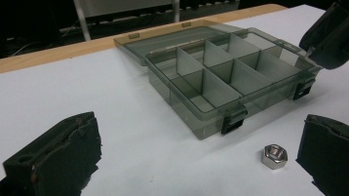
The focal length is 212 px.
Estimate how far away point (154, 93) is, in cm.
28.4
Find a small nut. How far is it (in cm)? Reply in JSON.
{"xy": [275, 156], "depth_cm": 19.7}
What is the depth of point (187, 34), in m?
0.411
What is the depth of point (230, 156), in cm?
21.1
